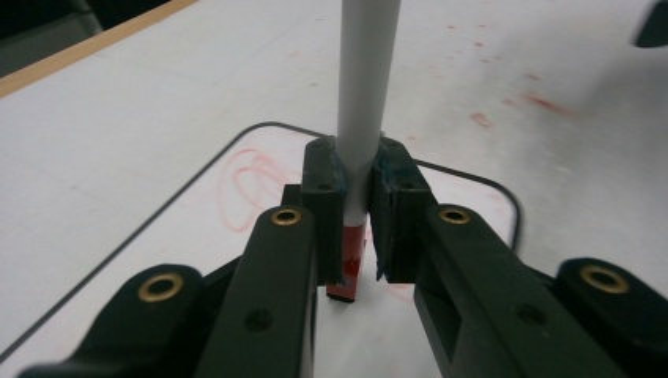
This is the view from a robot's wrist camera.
- how far is pixel [41, 180] from pixel [189, 43] in real life
Tell me briefly.
- About 18.4 cm apart.
- What's the camera's distance to pixel [27, 298]? Tell me briefly.
- The depth is 14.9 cm.
- What distance is pixel [549, 312] from the camera at? Tell me briefly.
- Close to 5.0 cm.
- I need to know which of pixel [22, 230] and pixel [596, 255] is farther from the camera. Tell me briefly.
- That's pixel [22, 230].
- From the camera's point of view, is pixel [41, 180] more than 12 cm away? Yes or no?
- yes
